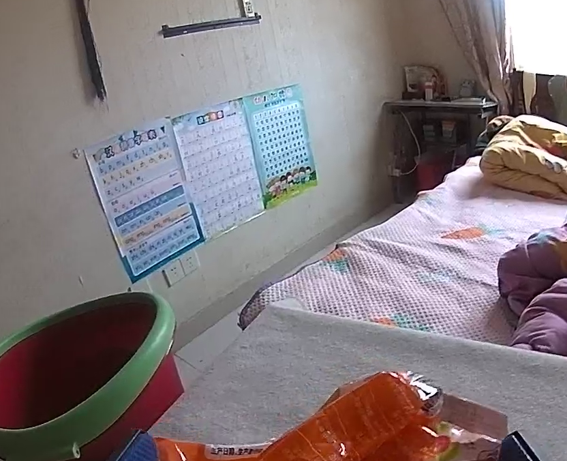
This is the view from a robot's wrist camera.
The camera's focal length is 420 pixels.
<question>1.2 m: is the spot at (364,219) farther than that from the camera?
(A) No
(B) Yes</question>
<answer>(B)</answer>
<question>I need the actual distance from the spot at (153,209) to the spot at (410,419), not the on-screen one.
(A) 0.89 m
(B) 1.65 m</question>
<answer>(B)</answer>
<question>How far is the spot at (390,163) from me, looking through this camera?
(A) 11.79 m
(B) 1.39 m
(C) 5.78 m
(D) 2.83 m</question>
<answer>(D)</answer>
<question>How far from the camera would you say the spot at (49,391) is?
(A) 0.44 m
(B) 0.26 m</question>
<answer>(A)</answer>
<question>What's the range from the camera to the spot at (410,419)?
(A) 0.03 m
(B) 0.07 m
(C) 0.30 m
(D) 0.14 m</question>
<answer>(D)</answer>
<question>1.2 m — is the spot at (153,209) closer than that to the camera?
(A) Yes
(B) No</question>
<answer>(B)</answer>
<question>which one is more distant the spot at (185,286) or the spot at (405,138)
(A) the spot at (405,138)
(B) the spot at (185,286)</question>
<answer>(A)</answer>
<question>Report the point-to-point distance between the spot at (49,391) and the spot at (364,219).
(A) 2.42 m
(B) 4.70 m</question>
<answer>(A)</answer>
